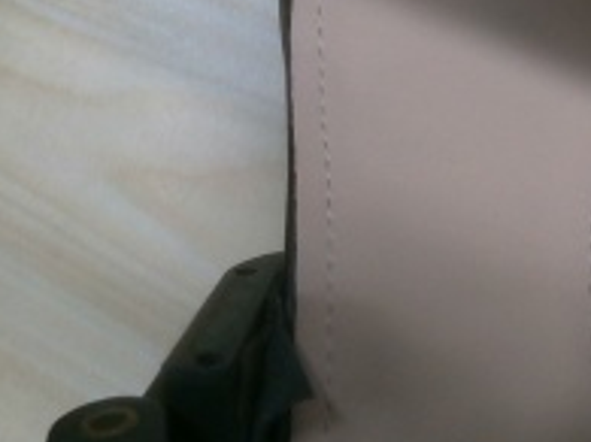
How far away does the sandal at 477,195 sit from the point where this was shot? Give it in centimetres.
8 cm
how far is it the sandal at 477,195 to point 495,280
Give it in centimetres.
1 cm
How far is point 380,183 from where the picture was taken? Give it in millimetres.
82 mm
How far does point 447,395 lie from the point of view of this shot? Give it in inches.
3 in
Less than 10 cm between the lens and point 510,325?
Yep
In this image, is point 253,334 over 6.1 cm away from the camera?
Yep
